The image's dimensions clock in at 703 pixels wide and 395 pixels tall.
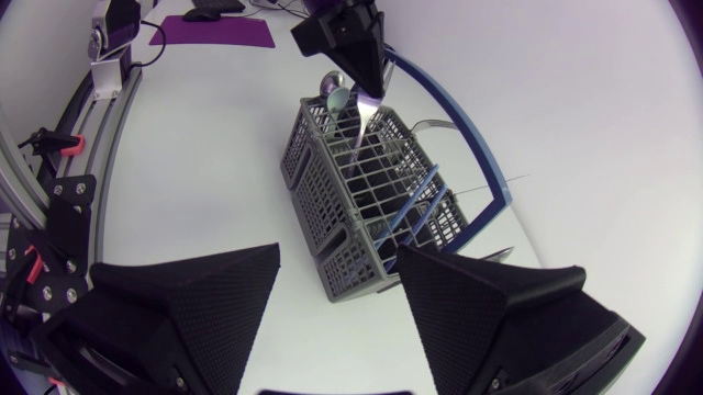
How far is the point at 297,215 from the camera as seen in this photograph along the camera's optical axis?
32.1cm

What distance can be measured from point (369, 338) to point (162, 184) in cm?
32.1

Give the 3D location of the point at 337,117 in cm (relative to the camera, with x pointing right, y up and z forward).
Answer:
(-0.4, 7.7, 28.1)

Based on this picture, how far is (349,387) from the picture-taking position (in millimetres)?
210

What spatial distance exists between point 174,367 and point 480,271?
0.262 feet

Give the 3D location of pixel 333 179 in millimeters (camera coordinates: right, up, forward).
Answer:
(-7, 5, 227)

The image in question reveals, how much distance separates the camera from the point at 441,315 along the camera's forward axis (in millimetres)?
68

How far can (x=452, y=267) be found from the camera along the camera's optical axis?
0.07 metres

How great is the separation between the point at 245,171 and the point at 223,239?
10.7 centimetres

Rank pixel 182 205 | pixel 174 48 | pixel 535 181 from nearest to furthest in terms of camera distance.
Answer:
pixel 182 205
pixel 174 48
pixel 535 181

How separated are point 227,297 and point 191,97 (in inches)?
16.80

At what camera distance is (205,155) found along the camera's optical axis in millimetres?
315

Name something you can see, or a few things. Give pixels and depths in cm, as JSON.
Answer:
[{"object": "thin silver handle", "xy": [363, 110], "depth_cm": 24.6}]

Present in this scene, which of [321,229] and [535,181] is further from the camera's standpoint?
[535,181]

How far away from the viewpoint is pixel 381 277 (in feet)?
0.61

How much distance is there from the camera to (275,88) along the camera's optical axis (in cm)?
47.1

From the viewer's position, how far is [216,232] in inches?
10.34

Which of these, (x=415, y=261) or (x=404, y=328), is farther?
(x=404, y=328)
